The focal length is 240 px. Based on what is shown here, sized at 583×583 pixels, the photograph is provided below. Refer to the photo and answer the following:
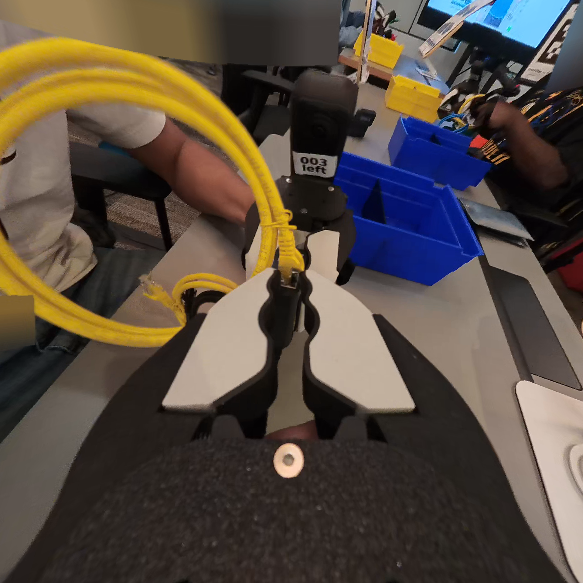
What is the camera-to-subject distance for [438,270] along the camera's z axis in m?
0.417

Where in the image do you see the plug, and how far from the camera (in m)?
(287, 252), 0.133 m

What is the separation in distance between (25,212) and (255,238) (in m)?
0.300

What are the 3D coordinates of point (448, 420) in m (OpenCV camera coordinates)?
(0.038, 0.032, 0.060)

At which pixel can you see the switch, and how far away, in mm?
(284, 309), 149 mm

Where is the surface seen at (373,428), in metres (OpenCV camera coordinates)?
(0.020, 0.034, 0.061)

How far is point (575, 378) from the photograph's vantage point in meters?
0.405

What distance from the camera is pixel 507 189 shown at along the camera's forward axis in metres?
1.023

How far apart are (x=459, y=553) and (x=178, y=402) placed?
6.2 centimetres

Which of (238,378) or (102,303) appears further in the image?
(102,303)

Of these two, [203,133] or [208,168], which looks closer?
[203,133]

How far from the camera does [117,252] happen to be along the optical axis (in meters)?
0.450

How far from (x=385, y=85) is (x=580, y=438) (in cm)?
192.8

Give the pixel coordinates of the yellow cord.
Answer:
(126, 94)

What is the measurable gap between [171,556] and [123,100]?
12.4cm

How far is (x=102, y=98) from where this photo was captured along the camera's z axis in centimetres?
8.4

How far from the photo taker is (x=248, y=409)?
2.74 inches

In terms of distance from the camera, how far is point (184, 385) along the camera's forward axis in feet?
0.220

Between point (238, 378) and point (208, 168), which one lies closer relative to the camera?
point (238, 378)

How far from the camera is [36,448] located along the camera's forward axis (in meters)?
0.213
